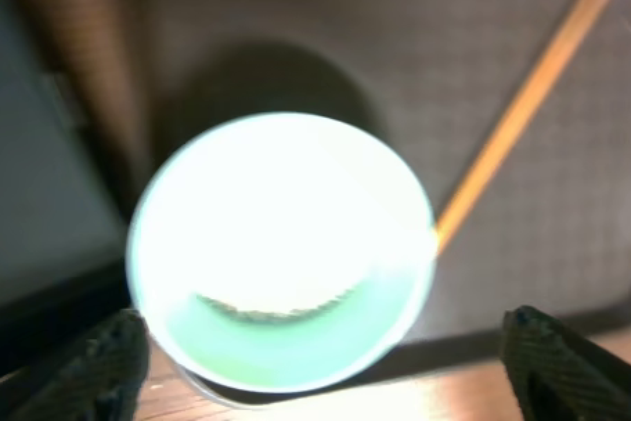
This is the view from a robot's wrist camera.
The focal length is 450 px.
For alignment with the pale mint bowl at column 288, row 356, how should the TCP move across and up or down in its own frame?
1.4 cm left and 9.6 cm down
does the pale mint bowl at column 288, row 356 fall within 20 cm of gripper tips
Yes
